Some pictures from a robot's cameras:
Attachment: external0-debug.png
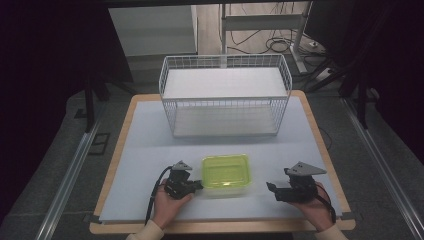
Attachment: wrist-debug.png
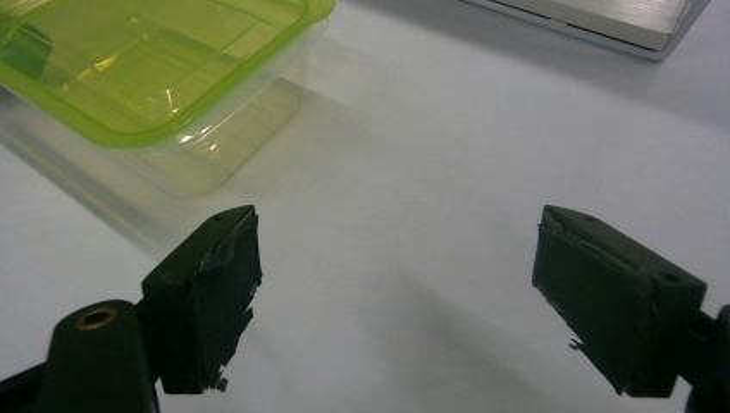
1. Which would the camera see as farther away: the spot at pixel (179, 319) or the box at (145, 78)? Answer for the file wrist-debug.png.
I'd go with the box at (145, 78).
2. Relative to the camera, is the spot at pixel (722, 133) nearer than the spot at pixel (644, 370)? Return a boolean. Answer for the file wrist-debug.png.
false
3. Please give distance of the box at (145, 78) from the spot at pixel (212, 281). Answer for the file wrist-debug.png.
The distance is about 19.2 cm.
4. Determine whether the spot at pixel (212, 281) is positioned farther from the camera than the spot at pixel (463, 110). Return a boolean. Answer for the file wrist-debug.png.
false
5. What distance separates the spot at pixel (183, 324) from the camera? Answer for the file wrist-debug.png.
I'd say 6.3 cm.
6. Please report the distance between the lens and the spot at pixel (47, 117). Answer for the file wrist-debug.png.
About 19.8 cm.
